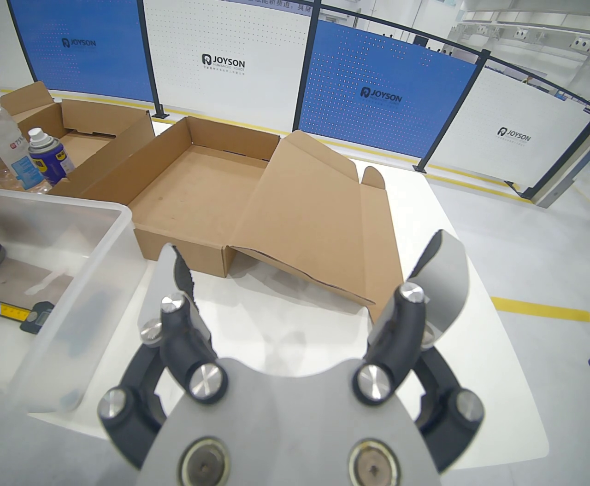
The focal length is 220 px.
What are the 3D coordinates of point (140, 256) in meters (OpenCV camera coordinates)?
(-0.197, 0.028, 0.278)

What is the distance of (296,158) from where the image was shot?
17.55 inches

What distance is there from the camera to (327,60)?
6.239 feet

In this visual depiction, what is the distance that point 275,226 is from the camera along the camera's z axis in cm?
30.7

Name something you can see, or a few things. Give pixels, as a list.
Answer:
- blue spray can [50,155]

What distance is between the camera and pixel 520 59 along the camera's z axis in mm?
2114

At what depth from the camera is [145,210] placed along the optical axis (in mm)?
358

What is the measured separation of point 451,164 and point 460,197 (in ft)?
1.706

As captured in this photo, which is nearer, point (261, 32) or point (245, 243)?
point (245, 243)

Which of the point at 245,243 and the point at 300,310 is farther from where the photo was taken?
the point at 300,310

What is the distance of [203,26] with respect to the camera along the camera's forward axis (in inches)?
70.82

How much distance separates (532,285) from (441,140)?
157.8cm

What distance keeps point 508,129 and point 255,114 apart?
8.460 feet

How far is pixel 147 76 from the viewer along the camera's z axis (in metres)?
2.133

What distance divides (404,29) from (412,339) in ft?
8.655

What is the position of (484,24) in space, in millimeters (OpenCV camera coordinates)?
(2041, -2253, 2076)

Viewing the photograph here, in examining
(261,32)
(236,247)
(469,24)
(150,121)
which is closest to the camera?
(236,247)

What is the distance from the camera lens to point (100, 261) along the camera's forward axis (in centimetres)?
19.6
